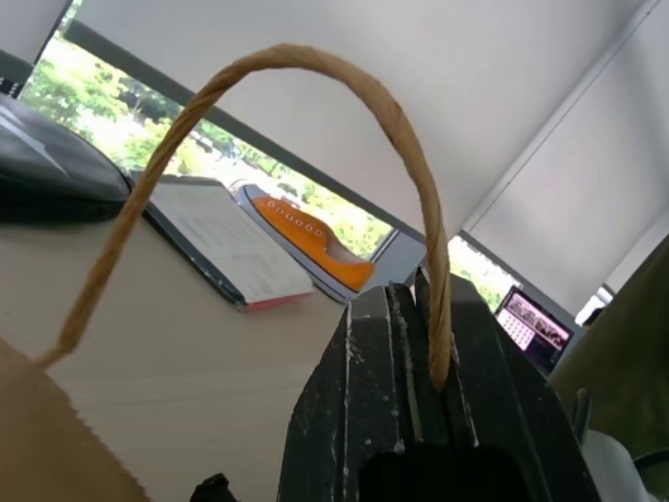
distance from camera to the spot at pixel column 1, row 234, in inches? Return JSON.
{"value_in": 15.3}

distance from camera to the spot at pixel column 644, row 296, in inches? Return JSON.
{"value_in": 36.9}

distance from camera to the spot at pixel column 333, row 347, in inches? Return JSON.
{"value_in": 2.8}

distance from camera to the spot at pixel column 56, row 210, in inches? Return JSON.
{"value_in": 15.9}

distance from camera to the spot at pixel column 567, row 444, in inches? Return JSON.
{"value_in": 2.2}

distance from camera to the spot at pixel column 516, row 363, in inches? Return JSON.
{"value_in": 2.5}

